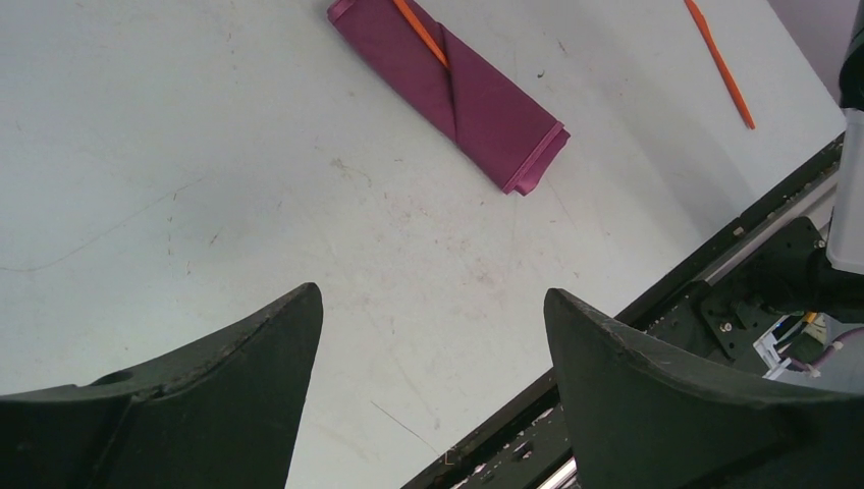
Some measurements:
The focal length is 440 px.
Give me the side offset to the maroon napkin at [505, 131], measured from the fingertips. No need to be exact. Use a full sentence.
Answer:
The left-right offset of the maroon napkin at [505, 131] with respect to the end effector is 71 mm right.
Along the viewing direction, how far away is the maroon napkin at [505, 131]? No need to be exact. Use a full sentence.
Answer:
The distance from the camera to the maroon napkin at [505, 131] is 422 mm.
